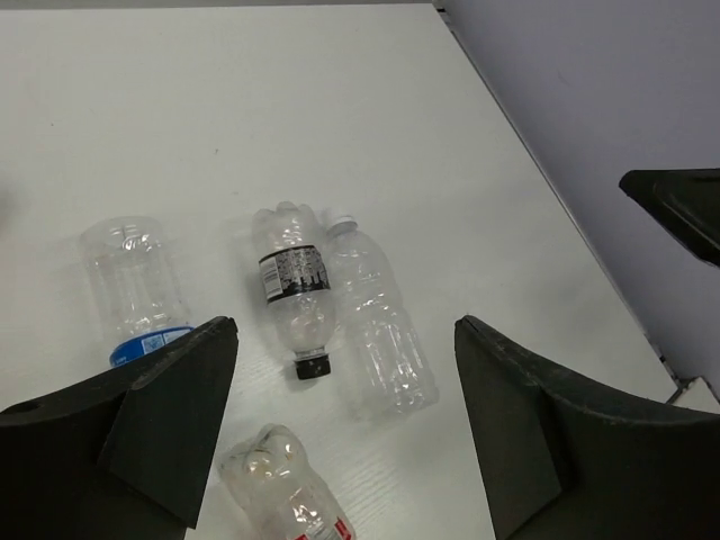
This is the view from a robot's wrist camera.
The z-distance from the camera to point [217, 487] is 34.2 cm.
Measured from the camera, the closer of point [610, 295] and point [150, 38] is point [150, 38].
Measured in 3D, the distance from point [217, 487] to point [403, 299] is 25.3 cm.
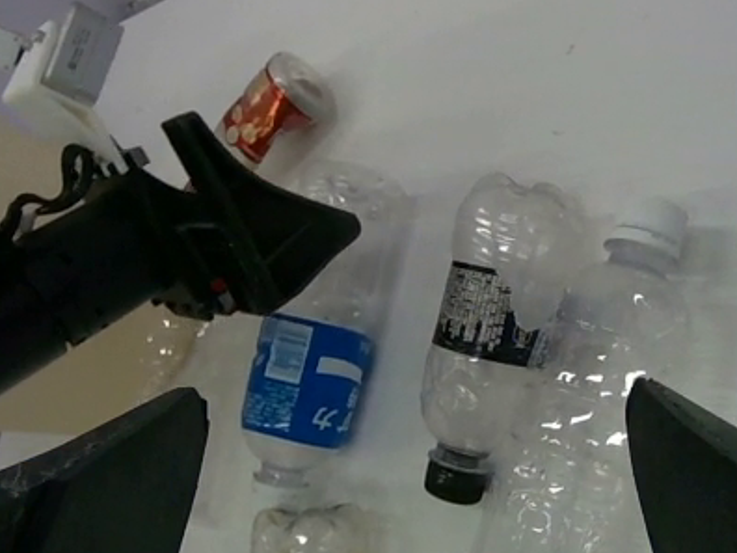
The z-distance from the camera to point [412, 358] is 42.3 cm.
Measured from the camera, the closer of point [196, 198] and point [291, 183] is point [196, 198].
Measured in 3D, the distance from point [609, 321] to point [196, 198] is 19.2 cm.
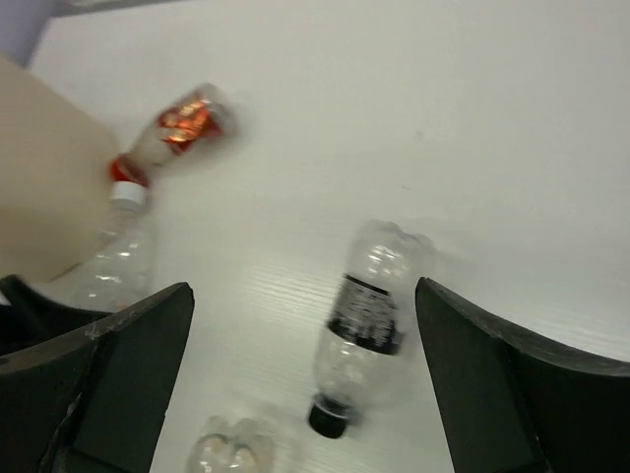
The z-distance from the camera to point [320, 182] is 36.4 cm.
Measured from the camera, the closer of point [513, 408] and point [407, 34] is point [513, 408].
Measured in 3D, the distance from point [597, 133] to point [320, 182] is 22.1 cm.
